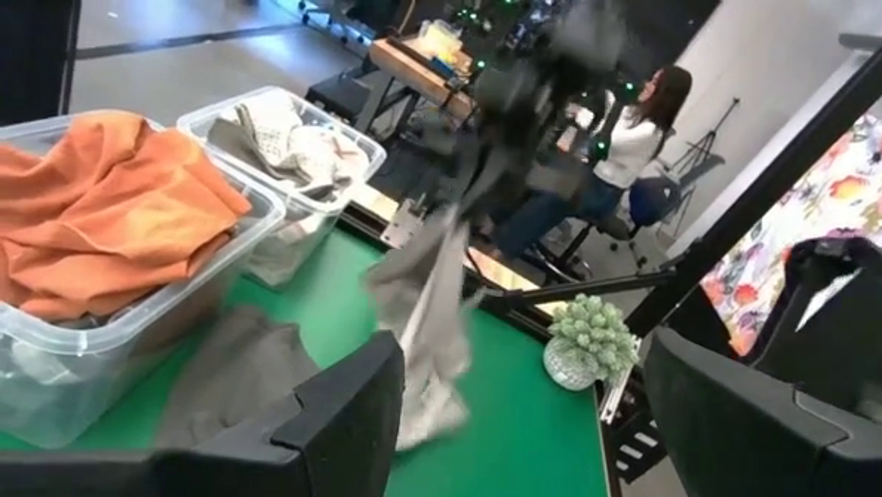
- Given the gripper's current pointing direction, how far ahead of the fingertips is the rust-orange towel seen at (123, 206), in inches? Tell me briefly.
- About 10.7 in.
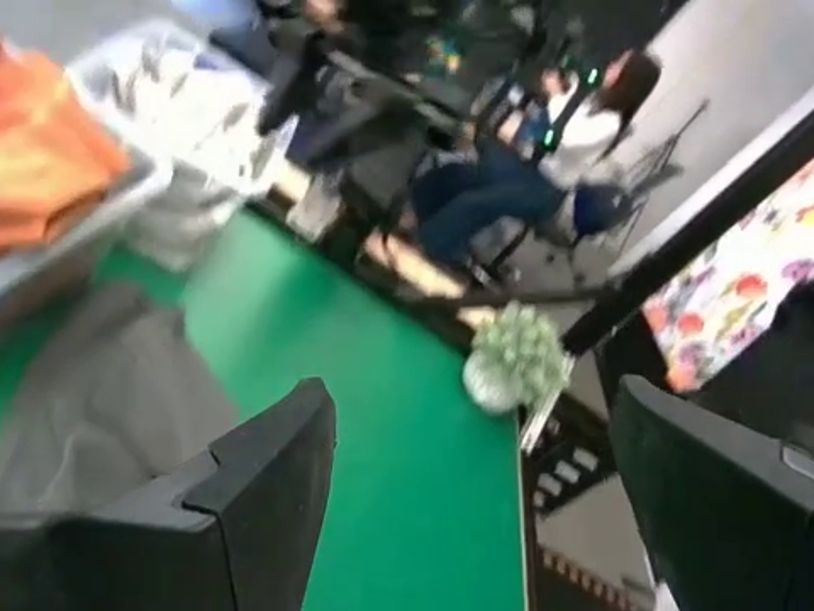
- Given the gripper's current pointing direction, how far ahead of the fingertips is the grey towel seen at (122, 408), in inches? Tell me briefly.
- About 11.8 in.
